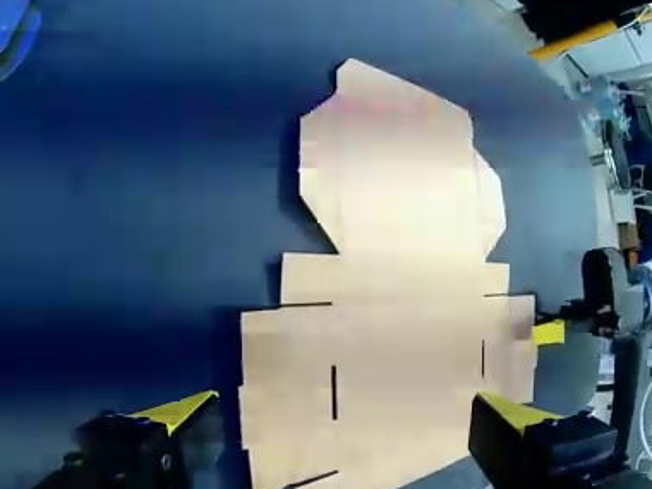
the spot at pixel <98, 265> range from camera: 19.0 centimeters
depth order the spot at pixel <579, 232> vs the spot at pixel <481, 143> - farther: The spot at pixel <579, 232>
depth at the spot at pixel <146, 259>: 20.7 centimeters
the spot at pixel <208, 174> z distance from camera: 23.3 centimeters
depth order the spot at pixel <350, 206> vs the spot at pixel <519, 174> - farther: The spot at pixel <519, 174>
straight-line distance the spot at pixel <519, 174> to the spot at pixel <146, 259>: 45.1 centimeters
